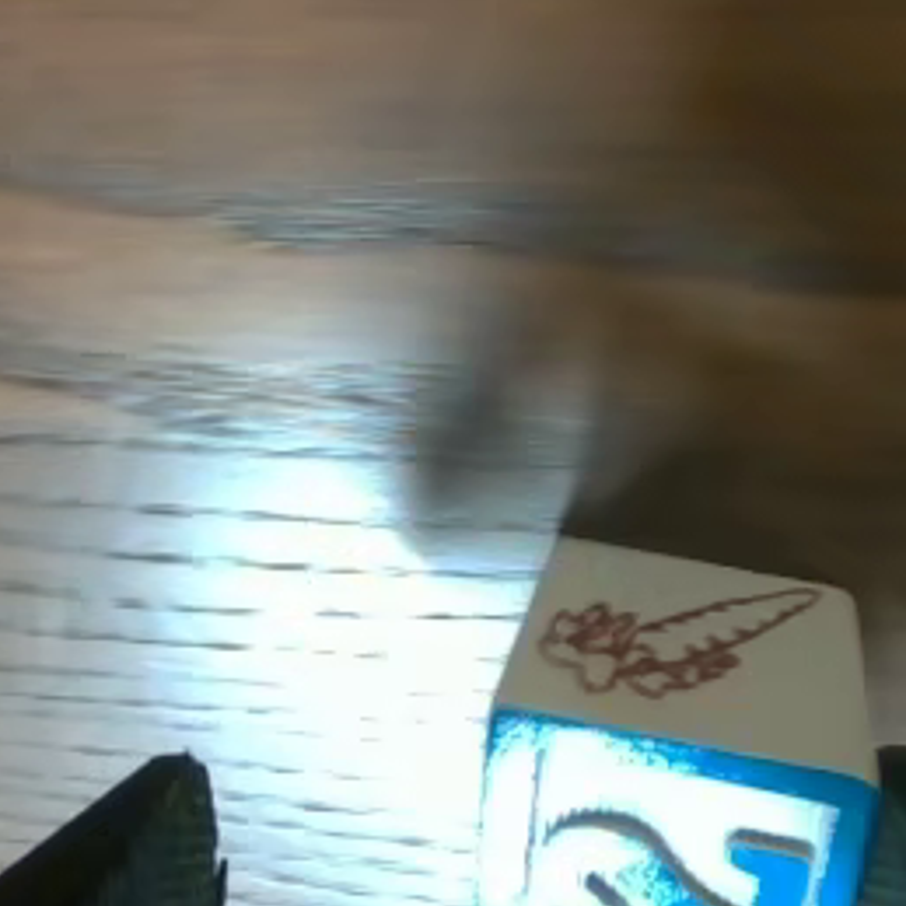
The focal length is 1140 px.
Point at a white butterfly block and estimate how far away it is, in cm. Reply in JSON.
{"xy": [680, 781], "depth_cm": 8.3}
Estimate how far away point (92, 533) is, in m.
0.123
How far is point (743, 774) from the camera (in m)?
0.082
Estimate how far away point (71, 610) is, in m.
0.127
